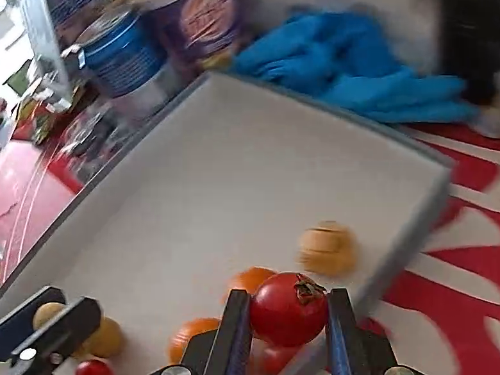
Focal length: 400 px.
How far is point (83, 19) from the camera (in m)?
0.380
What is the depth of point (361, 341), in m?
0.091
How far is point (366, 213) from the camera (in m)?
0.211
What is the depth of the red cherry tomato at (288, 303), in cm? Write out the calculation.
Actual size ≈ 2.2 cm
Edge pixels: (288, 272), (288, 347)
Size in pixels = 347 - 272 = 75 px
Depth = focal length * actual size / size in pixels = 400 * 2.2 / 75 = 11.7 cm
